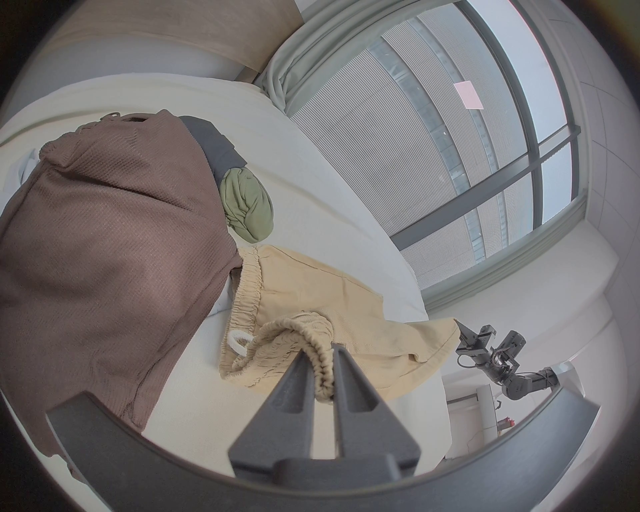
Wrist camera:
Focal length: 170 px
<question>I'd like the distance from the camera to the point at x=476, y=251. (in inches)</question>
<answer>54.3 in, roughly.</answer>
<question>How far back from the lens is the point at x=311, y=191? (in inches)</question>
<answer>I'd say 20.1 in.</answer>
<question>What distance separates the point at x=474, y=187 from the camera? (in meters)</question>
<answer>The point at x=474, y=187 sits about 1.091 m away.</answer>
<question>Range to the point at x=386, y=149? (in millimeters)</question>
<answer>1024 mm, roughly.</answer>
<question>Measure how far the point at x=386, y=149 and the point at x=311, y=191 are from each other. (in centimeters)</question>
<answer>Roughly 88.7 cm in a straight line.</answer>
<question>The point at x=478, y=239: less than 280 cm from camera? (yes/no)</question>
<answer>yes</answer>
